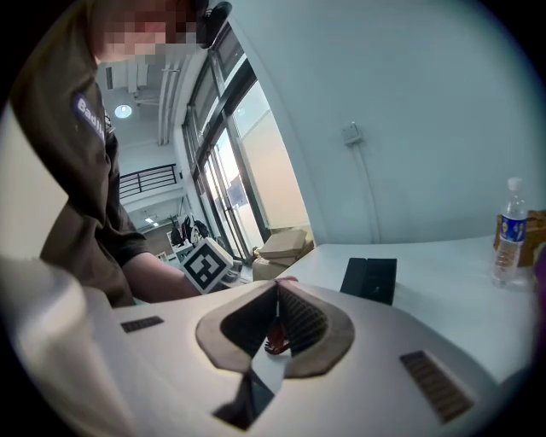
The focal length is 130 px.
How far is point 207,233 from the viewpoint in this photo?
296.3cm

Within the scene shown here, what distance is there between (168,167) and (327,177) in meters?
4.79

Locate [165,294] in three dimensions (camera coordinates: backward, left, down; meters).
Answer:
(-0.169, 0.195, 0.137)

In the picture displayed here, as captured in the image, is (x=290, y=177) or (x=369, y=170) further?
(x=290, y=177)

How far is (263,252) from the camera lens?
0.78 metres

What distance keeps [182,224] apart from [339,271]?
3801 millimetres

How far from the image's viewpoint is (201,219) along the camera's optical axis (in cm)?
324.6

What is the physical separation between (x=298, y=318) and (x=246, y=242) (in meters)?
2.15

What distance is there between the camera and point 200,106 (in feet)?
7.45

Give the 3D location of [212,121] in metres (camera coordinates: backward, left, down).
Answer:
(-1.580, 0.928, -1.450)

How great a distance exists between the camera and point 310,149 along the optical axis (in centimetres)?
62.9

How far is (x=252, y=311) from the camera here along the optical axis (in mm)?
71

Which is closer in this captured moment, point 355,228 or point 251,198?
point 355,228

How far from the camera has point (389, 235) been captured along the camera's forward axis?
48.2cm

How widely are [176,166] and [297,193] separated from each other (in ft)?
14.48

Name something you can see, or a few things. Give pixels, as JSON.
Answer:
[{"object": "bottle", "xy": [509, 230]}]

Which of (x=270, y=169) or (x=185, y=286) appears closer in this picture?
(x=185, y=286)

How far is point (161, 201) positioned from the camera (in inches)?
125.91
